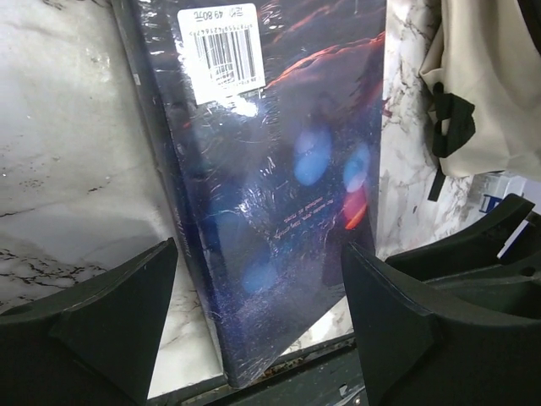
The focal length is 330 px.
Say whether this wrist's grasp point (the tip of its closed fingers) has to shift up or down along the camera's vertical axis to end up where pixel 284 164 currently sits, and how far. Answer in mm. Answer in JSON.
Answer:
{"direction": "up", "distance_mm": 40}

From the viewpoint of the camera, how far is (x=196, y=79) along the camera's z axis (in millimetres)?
123

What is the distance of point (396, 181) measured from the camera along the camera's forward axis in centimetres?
30.9

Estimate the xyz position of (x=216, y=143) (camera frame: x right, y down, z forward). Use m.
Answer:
(-0.023, -0.026, 0.137)

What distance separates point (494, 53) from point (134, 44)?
0.944 feet

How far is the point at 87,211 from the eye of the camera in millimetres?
130

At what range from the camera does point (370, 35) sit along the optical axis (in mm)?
186

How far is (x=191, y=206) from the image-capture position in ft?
0.460

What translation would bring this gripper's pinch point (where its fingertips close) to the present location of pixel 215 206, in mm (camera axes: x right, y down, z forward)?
(-19, -19, -3)

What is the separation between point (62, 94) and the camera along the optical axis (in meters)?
0.113

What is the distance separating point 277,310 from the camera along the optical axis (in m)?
0.203

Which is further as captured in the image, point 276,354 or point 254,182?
point 276,354

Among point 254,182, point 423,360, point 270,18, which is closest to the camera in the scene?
point 423,360

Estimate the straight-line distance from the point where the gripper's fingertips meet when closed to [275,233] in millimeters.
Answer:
31

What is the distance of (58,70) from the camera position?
11.0 centimetres

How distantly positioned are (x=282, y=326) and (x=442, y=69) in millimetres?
237

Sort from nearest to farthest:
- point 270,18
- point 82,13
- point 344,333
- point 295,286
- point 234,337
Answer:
point 82,13
point 270,18
point 234,337
point 295,286
point 344,333

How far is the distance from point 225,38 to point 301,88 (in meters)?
0.048

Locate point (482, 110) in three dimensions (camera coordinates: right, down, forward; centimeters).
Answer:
(18.7, -8.6, 29.3)

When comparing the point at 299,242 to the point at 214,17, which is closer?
the point at 214,17

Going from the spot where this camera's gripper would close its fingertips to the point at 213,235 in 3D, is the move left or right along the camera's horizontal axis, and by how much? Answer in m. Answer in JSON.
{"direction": "left", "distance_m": 0.020}

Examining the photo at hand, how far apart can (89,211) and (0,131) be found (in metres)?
0.039

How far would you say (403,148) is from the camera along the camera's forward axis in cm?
30.0

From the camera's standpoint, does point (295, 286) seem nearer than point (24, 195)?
No

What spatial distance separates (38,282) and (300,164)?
127 millimetres

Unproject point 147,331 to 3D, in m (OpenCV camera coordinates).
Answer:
(-0.044, 0.043, 0.114)

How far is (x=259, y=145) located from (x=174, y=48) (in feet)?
0.179
